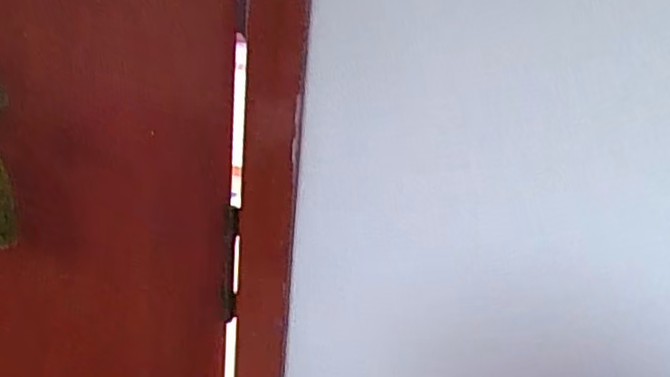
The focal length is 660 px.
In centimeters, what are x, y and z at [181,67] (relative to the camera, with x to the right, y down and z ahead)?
(-14.7, -11.6, 63.5)

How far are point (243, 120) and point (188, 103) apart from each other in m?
0.067

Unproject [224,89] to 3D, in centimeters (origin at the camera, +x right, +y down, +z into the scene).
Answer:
(-10.4, -9.4, 62.5)

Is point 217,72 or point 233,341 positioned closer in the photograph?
point 217,72

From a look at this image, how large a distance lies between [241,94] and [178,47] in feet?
0.262

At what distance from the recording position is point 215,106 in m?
0.641

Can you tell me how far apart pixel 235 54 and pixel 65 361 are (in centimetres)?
47.3

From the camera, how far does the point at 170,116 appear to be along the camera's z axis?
67.6cm

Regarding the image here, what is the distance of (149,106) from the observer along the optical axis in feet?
2.242

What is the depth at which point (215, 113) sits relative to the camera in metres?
0.643

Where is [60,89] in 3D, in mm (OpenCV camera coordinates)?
(-290, -105, 698)

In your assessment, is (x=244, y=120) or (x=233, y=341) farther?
(x=233, y=341)

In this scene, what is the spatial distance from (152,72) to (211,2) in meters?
0.124

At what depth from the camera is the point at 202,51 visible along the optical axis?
609 millimetres

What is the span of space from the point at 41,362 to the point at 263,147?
1.410 ft

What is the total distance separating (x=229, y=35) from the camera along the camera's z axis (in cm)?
57.7

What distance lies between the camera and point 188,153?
2.256 feet

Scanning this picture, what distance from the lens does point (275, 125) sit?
60.4 centimetres

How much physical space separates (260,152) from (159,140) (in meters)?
0.129

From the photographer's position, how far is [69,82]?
69.2 centimetres
